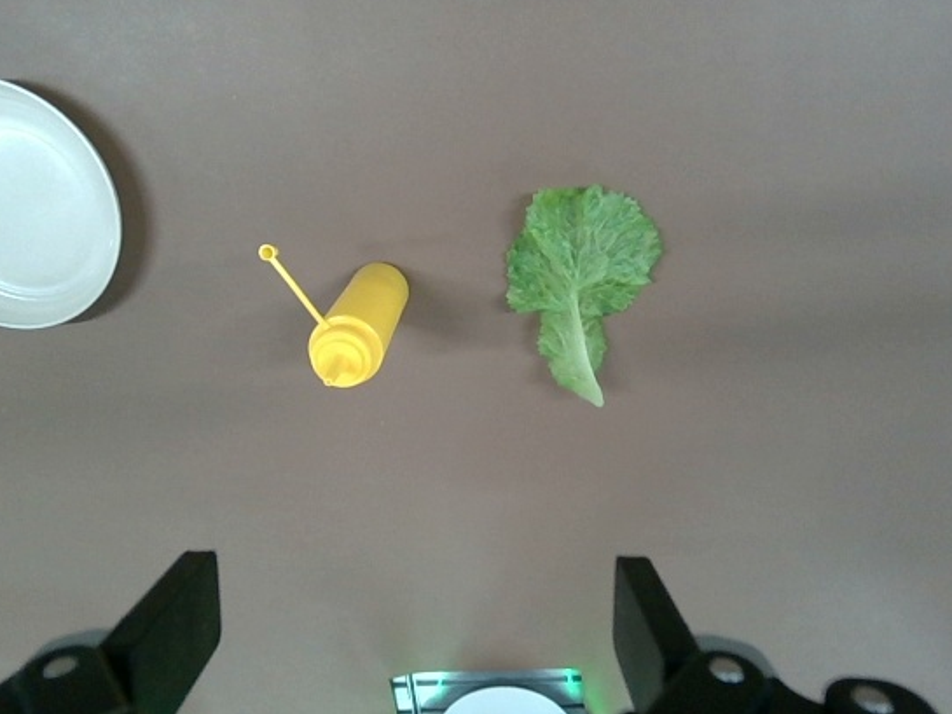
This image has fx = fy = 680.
* **L/R of the green lettuce leaf w.r.t. gripper:** Right
* **jaw tip to the yellow squeeze bottle distance:** 260mm
* **the green lettuce leaf forward separation from the jaw tips along the tool axis:** 365mm
